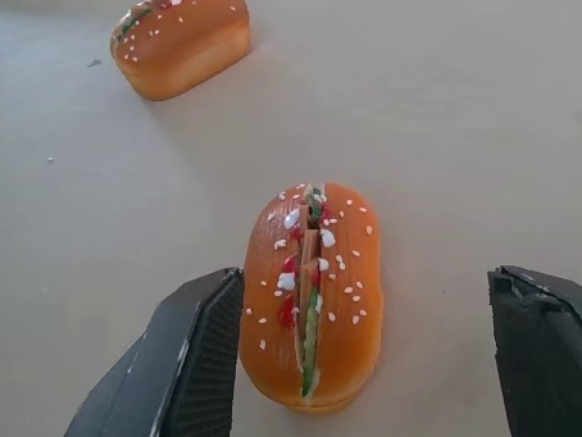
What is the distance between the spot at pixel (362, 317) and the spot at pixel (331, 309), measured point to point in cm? 1.0
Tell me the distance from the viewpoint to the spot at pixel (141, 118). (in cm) 27.4
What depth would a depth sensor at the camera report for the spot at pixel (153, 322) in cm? 7.4
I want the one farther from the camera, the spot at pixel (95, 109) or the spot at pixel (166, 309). spot at pixel (95, 109)
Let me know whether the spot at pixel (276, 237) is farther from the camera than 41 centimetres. No
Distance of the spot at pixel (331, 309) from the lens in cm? 14.5
